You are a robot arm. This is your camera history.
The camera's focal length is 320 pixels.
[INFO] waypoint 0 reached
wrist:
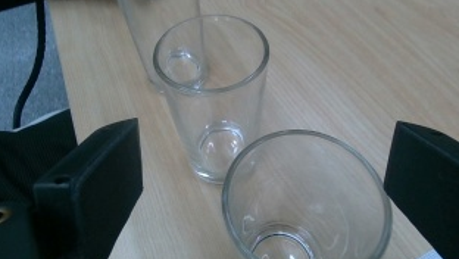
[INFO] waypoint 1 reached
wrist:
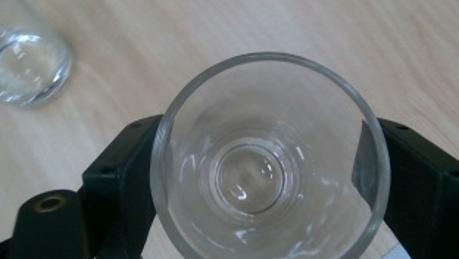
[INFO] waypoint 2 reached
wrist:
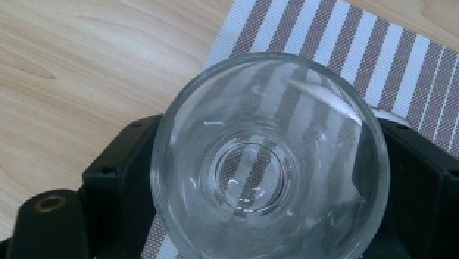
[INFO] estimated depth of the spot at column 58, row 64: 21.9 cm
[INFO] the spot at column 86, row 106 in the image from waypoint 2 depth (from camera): 21.5 cm
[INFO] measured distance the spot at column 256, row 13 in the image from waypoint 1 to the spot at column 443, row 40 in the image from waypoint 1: 13.8 cm
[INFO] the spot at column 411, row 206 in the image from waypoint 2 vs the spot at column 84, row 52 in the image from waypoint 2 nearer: The spot at column 411, row 206 in the image from waypoint 2
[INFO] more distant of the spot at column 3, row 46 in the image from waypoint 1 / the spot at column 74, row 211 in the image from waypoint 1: The spot at column 3, row 46 in the image from waypoint 1
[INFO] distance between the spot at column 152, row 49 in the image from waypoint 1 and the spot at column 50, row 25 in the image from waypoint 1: 7.2 cm
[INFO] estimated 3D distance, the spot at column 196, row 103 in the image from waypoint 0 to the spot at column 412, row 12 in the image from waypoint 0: 32.6 cm
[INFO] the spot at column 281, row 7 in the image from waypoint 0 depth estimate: 37.9 cm
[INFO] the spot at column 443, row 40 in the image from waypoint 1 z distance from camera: 23.0 cm
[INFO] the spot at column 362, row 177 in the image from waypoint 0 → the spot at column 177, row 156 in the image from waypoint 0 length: 16.4 cm
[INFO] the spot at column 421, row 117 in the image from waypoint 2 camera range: 23.2 cm
